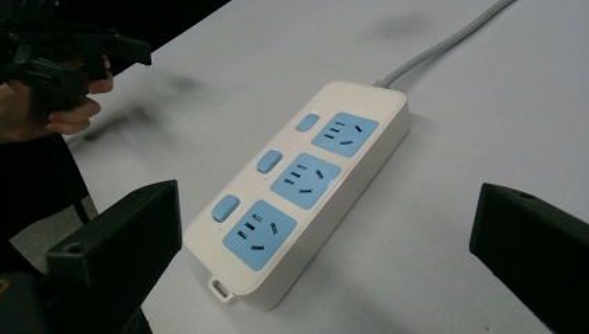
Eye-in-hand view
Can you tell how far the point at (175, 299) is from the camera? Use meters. About 0.197 m from the camera.
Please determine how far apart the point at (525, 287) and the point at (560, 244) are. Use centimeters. Around 1.6 cm, point to point.
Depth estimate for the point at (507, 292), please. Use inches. 5.4 in from the camera.
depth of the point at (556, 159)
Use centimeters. It's 16.8 cm away.
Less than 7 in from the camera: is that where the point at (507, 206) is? yes
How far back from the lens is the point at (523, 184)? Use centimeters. That's 16.5 cm.
